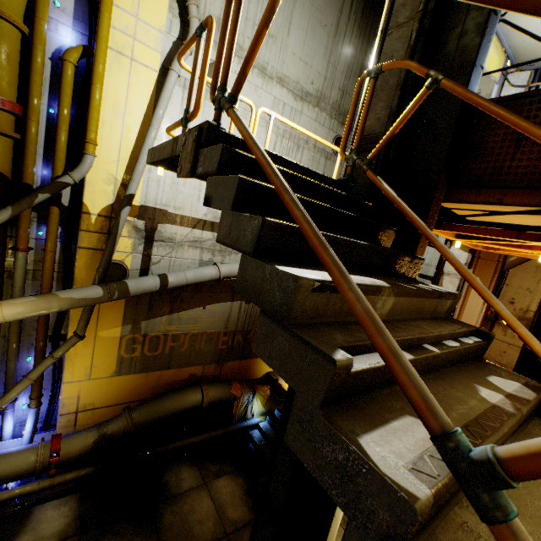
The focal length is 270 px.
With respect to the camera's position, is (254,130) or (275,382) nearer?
(254,130)

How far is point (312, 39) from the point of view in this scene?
9547mm

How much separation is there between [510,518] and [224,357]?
10.9 metres

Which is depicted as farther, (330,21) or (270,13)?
(330,21)

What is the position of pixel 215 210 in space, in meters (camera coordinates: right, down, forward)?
(-1.84, -2.02, 9.15)

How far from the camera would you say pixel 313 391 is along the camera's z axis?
1111mm

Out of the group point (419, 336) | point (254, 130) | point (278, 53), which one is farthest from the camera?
point (278, 53)

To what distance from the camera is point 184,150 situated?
263cm

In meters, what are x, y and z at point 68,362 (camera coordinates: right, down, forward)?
(-5.83, 2.64, 7.79)

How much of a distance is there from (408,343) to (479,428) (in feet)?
1.57

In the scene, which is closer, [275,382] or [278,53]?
[278,53]

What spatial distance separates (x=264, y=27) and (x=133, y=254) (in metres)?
7.39

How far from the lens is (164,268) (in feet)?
28.4

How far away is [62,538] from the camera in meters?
5.99

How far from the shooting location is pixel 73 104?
6805mm

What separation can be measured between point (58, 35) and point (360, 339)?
30.9ft

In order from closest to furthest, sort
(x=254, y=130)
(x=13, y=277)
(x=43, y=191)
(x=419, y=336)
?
(x=419, y=336) → (x=254, y=130) → (x=43, y=191) → (x=13, y=277)

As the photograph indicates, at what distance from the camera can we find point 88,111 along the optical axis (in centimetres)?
639

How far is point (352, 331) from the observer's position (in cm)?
142

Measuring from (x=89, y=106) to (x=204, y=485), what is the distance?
10.5m

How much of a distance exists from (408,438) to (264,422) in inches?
415

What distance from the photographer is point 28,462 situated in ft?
22.2

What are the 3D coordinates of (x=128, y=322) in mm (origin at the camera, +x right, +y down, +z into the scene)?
(-4429, 1626, 8461)
